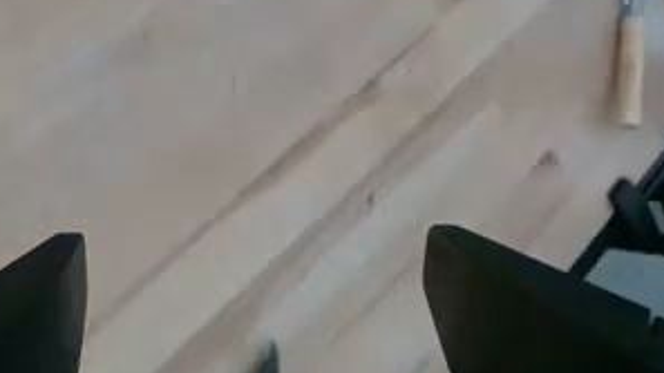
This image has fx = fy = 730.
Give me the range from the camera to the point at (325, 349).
47.1 centimeters.
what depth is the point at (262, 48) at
42.6 centimeters.
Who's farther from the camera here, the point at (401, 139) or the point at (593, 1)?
The point at (593, 1).
